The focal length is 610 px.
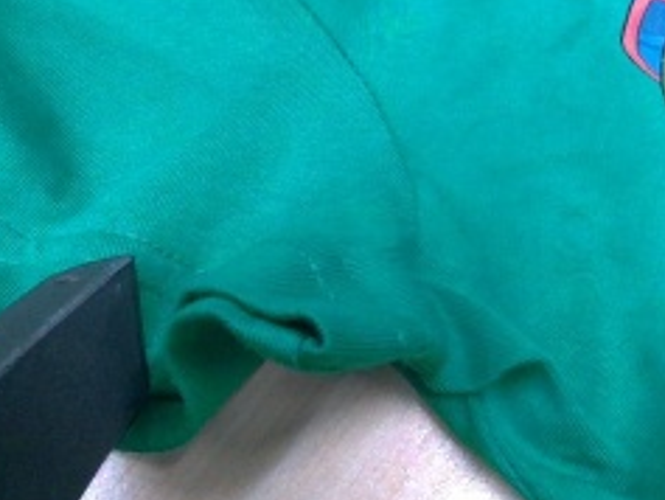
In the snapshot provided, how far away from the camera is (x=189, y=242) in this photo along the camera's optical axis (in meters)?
0.097

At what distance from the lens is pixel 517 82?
4.25 inches

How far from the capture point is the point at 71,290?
74 millimetres

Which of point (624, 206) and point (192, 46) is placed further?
point (192, 46)

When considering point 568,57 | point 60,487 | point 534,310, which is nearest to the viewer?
point 60,487

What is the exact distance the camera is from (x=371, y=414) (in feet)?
0.305

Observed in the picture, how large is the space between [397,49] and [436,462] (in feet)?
0.240

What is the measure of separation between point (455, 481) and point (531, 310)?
27mm

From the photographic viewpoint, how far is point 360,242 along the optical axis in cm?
9.5

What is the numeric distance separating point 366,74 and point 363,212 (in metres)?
0.029

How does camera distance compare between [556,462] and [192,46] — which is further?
[192,46]

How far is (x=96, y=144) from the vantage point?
4.17 inches

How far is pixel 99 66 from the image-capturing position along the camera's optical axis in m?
0.115

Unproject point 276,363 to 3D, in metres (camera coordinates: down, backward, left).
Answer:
(0.017, -0.090, 0.008)

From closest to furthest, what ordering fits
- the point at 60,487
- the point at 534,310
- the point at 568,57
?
the point at 60,487
the point at 534,310
the point at 568,57

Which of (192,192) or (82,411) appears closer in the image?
(82,411)

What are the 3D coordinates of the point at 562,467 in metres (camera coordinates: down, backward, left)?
(0.029, -0.080, -0.031)

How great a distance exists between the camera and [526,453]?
81 mm

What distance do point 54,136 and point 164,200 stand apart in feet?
0.083

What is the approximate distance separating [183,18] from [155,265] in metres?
0.054

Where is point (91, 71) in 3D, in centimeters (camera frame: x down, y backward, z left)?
(-3.3, -11.4, 4.4)

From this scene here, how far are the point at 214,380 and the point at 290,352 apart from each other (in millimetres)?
13

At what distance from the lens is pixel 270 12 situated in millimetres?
119
